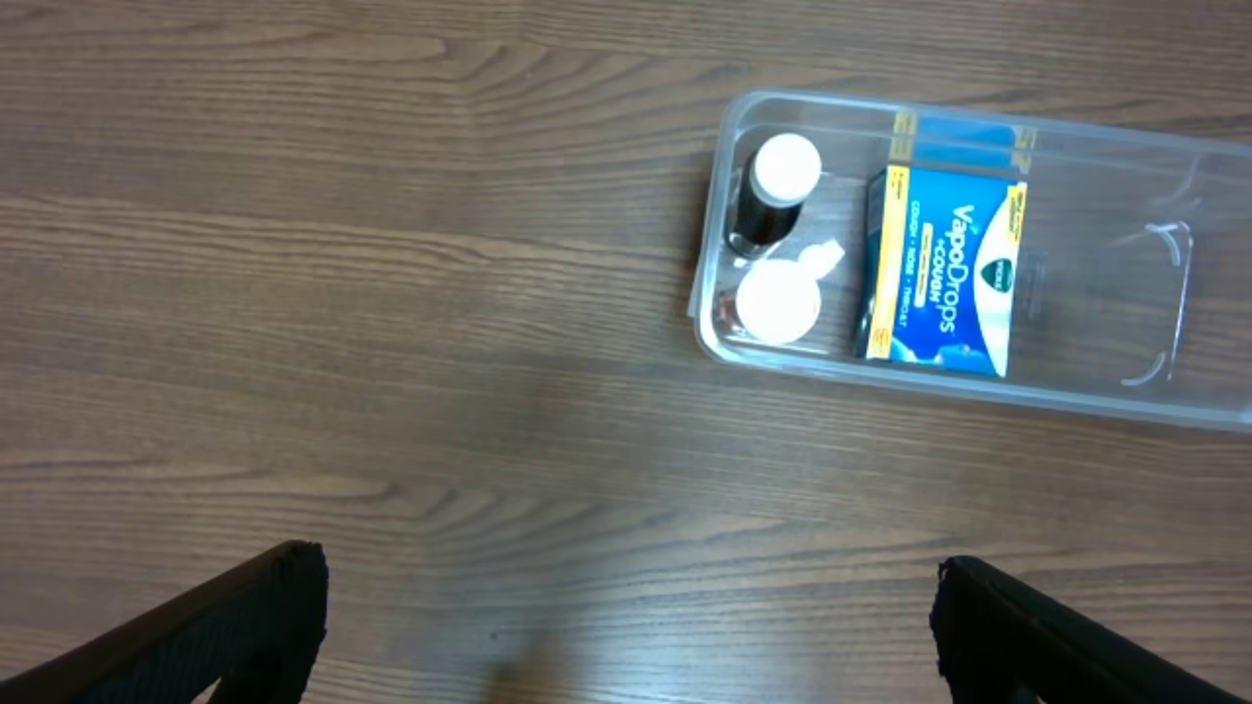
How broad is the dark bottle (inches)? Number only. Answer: 1.1
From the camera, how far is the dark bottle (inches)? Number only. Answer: 11.2
